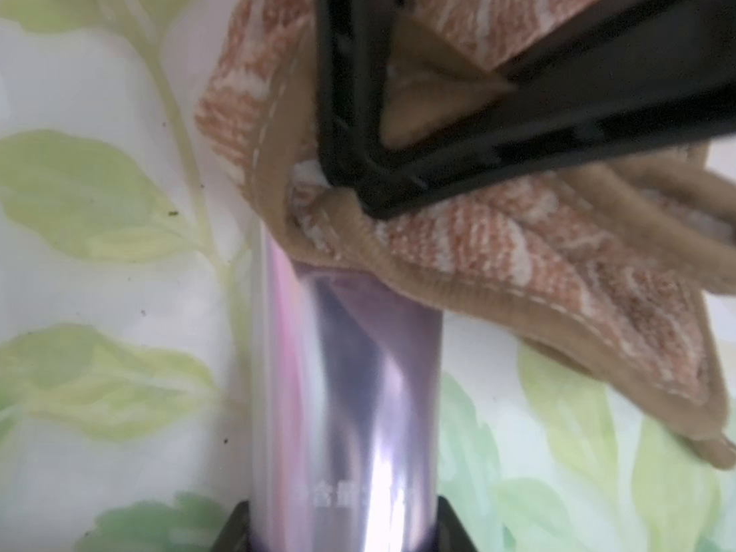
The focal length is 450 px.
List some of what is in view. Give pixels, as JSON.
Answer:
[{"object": "toothpaste tube", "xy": [346, 385]}]

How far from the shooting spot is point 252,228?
0.332 ft

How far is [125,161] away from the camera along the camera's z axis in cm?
10.1

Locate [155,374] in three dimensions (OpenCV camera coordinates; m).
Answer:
(-0.046, 0.020, 0.095)

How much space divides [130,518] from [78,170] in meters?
0.07

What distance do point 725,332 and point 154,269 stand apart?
0.15 metres

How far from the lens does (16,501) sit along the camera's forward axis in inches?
3.35

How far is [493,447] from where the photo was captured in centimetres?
10.9

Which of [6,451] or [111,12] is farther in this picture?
[111,12]

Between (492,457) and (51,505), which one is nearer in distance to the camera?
(51,505)

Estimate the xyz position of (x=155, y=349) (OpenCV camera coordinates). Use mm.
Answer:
(-46, 15, 96)

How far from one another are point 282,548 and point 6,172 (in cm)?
9.3

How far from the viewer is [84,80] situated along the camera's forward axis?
0.334 feet

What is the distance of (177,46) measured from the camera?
0.354ft

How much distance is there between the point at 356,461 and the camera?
0.242 ft

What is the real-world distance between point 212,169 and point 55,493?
0.07 meters

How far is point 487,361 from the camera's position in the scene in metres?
0.11
